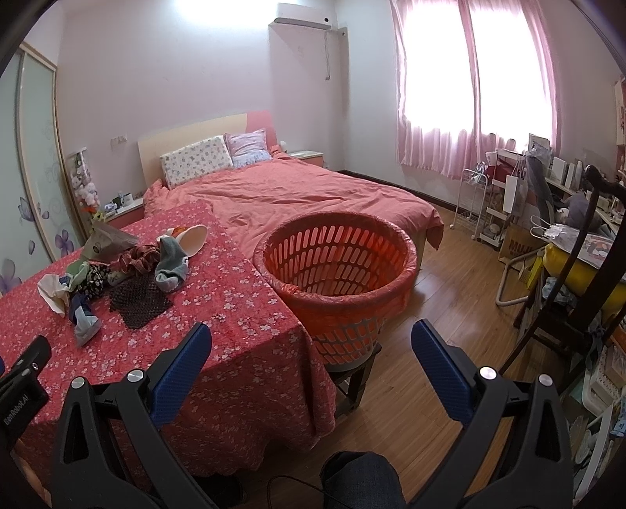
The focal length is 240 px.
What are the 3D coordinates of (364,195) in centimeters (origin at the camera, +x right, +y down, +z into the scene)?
(26.5, -31.3, 122.2)

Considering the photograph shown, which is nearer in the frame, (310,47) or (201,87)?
(201,87)

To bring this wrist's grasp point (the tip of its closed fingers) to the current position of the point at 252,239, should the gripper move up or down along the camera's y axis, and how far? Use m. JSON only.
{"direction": "up", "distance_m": 0.094}

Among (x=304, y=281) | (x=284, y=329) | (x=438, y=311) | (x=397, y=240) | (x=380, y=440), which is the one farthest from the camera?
(x=438, y=311)

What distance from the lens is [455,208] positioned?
2085mm

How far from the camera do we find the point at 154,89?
4.815 ft

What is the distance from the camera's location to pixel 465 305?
43.59 inches

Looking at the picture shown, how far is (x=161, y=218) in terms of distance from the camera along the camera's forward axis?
53.8 cm

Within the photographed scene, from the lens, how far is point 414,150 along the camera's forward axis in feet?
7.11

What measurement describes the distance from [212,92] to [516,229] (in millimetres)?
2858

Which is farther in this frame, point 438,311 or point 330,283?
point 438,311

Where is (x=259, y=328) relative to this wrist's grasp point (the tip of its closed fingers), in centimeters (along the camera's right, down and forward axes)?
(-5.7, 4.0, 11.0)

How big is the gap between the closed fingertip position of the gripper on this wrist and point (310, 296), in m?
0.16

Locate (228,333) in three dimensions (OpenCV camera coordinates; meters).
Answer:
(-0.089, 0.081, 0.234)

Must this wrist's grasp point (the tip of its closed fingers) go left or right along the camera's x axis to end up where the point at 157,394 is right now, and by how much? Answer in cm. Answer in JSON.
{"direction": "left", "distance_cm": 5.2}

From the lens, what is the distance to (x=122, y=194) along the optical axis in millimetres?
1708

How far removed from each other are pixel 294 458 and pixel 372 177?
291.6cm

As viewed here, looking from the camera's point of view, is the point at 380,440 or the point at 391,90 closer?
the point at 380,440

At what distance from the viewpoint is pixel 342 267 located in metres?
0.54

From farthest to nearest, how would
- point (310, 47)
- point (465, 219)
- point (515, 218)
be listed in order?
point (310, 47) → point (465, 219) → point (515, 218)

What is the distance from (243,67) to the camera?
1.86 metres

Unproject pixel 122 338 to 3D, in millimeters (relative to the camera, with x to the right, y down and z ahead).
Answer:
(-236, 102, 215)

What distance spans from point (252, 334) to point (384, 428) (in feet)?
2.42

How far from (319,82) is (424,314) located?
2.80 metres

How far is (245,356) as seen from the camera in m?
0.22

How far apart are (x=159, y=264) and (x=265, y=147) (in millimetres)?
2236

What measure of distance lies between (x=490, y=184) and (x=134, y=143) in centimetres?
305.0
